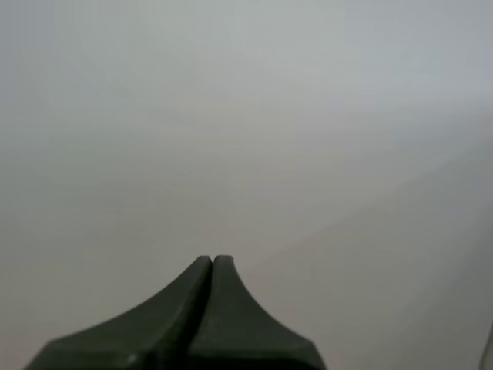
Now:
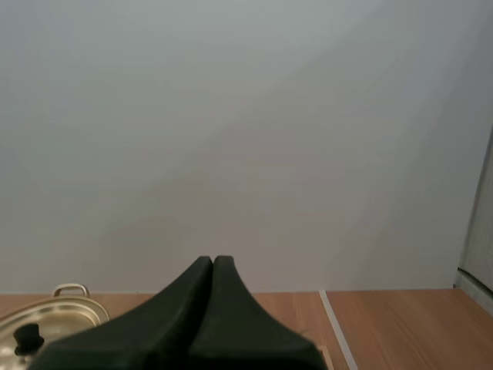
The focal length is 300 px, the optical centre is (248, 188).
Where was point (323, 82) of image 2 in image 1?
[331, 251]
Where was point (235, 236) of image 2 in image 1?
out of view
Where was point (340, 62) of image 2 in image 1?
[349, 236]
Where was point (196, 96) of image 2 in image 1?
[210, 249]
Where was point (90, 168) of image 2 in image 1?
[101, 295]
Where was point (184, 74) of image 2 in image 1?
[201, 229]
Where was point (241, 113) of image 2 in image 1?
[250, 268]
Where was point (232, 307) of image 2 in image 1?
on the gripper
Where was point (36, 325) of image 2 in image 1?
out of view
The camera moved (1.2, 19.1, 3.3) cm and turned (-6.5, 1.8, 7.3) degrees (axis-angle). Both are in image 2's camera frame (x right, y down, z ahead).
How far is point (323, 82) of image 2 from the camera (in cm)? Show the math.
Same point in image 1: (331, 251)
Lens distortion: small
Corrected for the turn = (331, 251) rotated by (6.5, -1.8, -7.3) degrees = (325, 206)
Disparity in y = 206 - 82 = 124 px
Pixels from centre = 206 - 188 = 18 px
Depth = (focal length * move down - pixels from centre * move ahead) / disparity = (300 * 19.1 - 18 * 3.3) / 124 = (5730 - 59.4) / 124 = 5670.6 / 124 = 45.7 cm
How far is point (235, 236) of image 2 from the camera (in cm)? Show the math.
Same point in image 1: out of view, so can't triangulate
Depth ~ 53.0 cm
